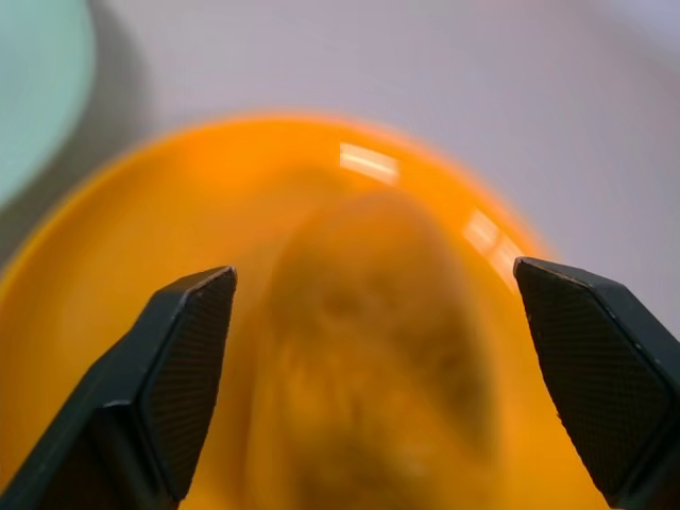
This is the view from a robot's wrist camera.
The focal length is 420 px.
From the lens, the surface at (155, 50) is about 17.8 cm away.
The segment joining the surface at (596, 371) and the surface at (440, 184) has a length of 12.3 cm.
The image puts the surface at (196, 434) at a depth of 7.6 cm.
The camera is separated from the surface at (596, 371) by 7.3 cm.
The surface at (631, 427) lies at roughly 6.5 cm from the camera.
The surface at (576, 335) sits 7.9 cm from the camera.
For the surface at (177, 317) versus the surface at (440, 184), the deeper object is the surface at (440, 184).
